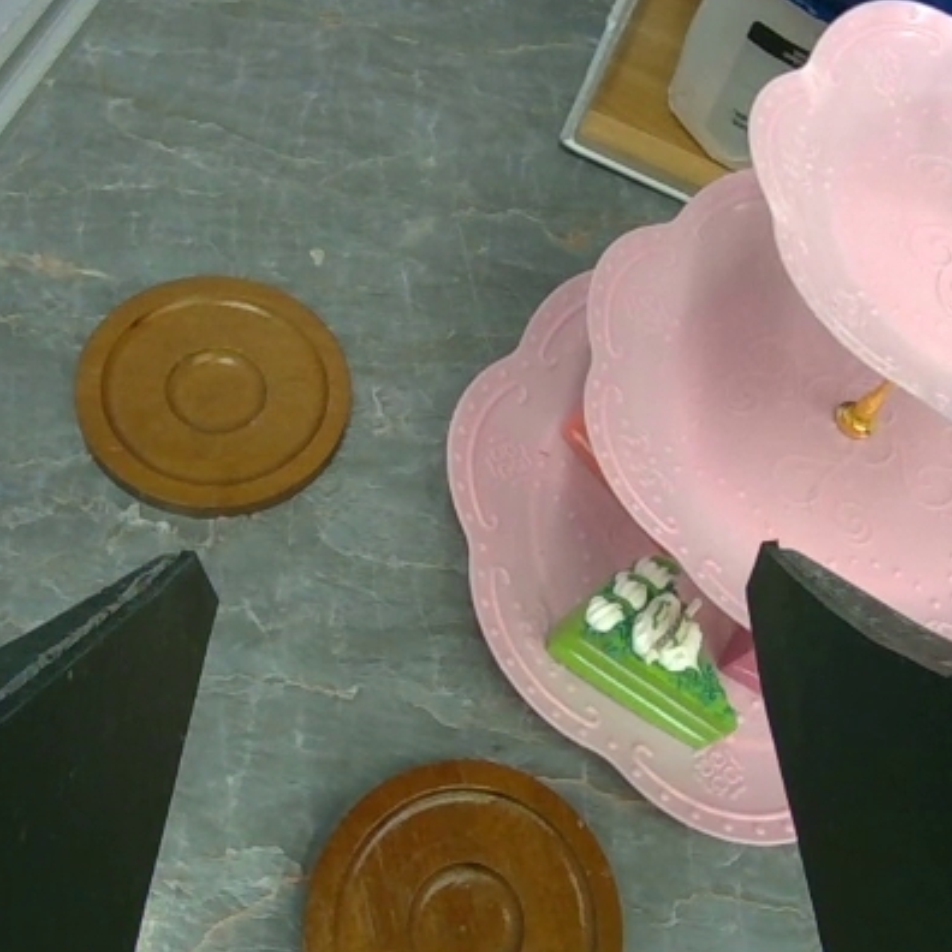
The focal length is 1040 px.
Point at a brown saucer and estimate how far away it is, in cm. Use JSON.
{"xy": [462, 912], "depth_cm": 35.2}
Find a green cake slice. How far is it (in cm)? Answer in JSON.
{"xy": [674, 698], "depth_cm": 38.2}
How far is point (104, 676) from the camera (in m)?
0.11
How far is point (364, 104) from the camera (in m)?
0.53
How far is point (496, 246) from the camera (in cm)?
50.2
